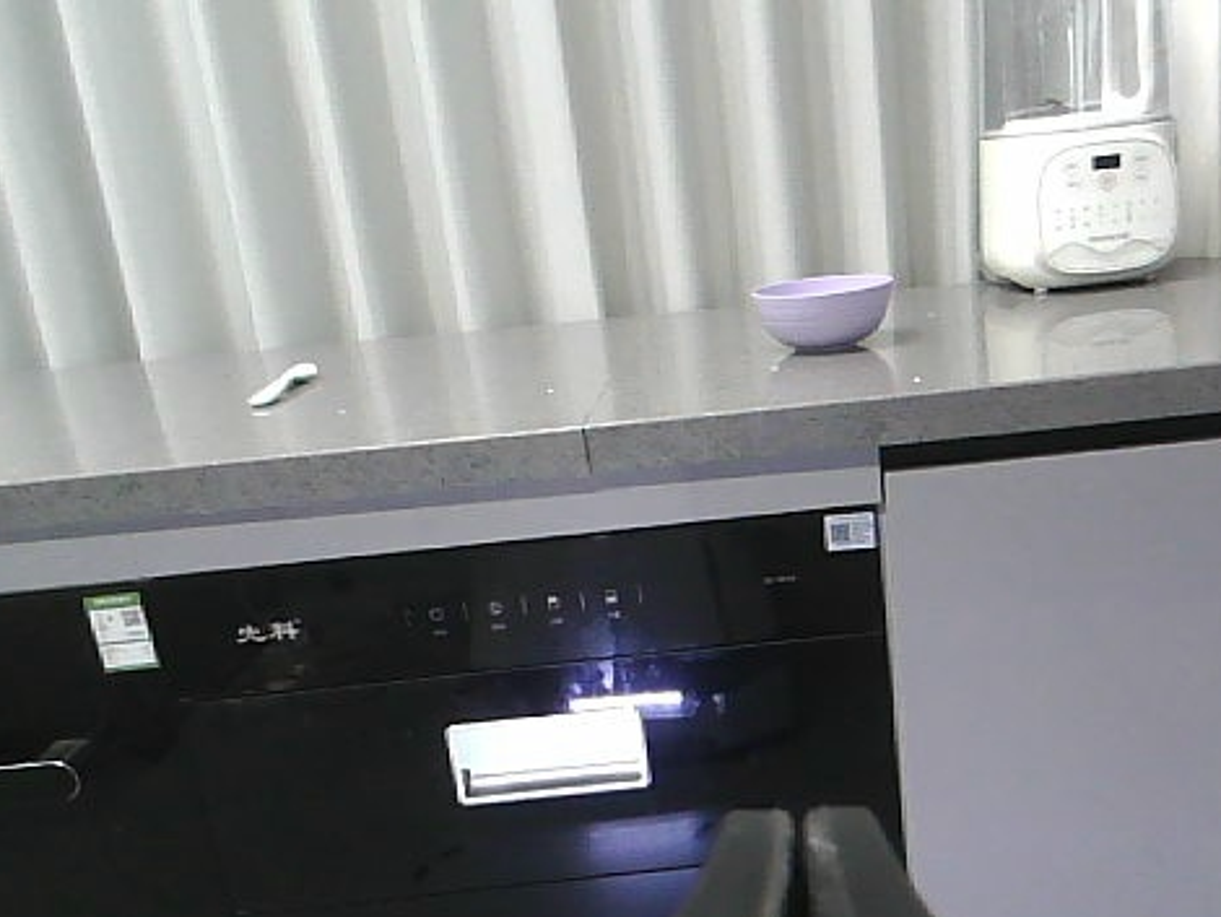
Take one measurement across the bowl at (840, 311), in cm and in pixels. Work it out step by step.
Physical size ≈ 11.5 cm
Edges: (760, 316), (885, 309)
Size in pixels = √((885 − 760)² + (316 − 309)²) = 125 px
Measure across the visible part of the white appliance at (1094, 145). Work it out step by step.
Physical size ≈ 20.4 cm
Edges: (980, 145), (1172, 145)
Size in pixels = 1172 − 980 = 192 px
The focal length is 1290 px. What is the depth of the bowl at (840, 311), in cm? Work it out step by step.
Depth = focal length × physical size ÷ size in pixels = 1290 × 11.5 ÷ 125 = 118.7 cm
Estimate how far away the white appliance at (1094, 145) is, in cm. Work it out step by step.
Depth = focal length × physical size ÷ size in pixels = 1290 × 20.4 ÷ 192 = 137.1 cm
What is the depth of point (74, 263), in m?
1.605
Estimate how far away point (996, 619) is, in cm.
107.8
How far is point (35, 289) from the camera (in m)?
1.590
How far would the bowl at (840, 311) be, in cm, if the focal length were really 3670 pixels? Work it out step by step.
Depth = focal length × physical size ÷ size in pixels = 3670 × 11.5 ÷ 125 = 337.6 cm
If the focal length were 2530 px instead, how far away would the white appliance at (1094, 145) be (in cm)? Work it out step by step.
Depth = focal length × physical size ÷ size in pixels = 2530 × 20.4 ÷ 192 = 268.8 cm
